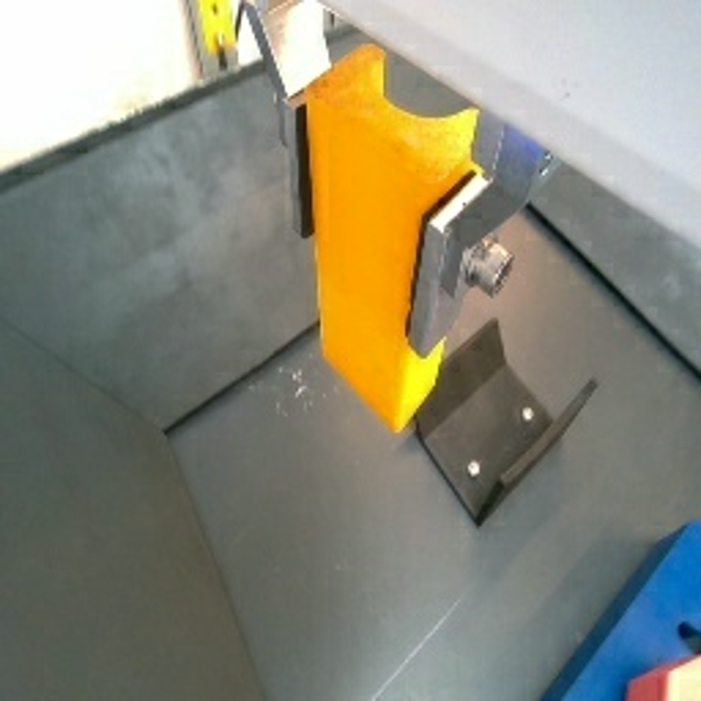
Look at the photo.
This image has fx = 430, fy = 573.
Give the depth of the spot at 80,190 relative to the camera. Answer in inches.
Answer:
approximately 15 inches
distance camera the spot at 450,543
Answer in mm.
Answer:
approximately 380 millimeters
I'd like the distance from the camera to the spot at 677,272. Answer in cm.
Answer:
approximately 47 centimeters
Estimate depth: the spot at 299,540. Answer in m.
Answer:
approximately 0.38 meters
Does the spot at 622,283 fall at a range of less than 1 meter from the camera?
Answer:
yes
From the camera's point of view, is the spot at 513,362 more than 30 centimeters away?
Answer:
yes
